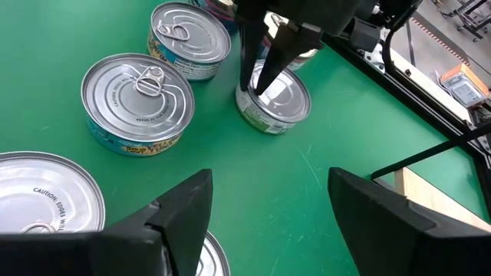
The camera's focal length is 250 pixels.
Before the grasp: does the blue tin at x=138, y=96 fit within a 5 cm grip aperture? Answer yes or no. No
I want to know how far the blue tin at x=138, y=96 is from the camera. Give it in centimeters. 20.3 cm
